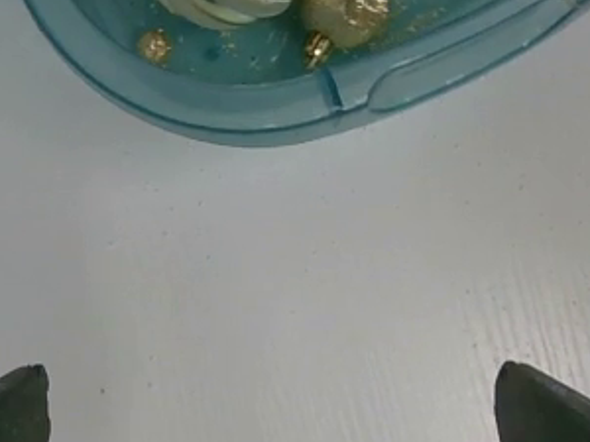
<question>What margin of depth does the spot at (42, 311) have over the spot at (250, 107)?
A) 2.4 in
B) 1.3 in
C) 4.3 in
D) 0.7 in</question>
<answer>A) 2.4 in</answer>
<question>what is distance between the spot at (42, 311) and the spot at (583, 79)
A) 15.7 in
B) 6.6 in
C) 10.1 in
D) 4.2 in</question>
<answer>C) 10.1 in</answer>
<question>Compared with the spot at (0, 173), is the spot at (429, 75) farther from the camera?
A) No
B) Yes</question>
<answer>A) No</answer>
<question>The spot at (0, 173) to the spot at (354, 185), how far?
A) 5.8 in
B) 3.8 in</question>
<answer>A) 5.8 in</answer>
<question>Straight-line distance, the spot at (250, 107) to the spot at (429, 75)?
A) 2.4 in
B) 5.0 in</question>
<answer>A) 2.4 in</answer>
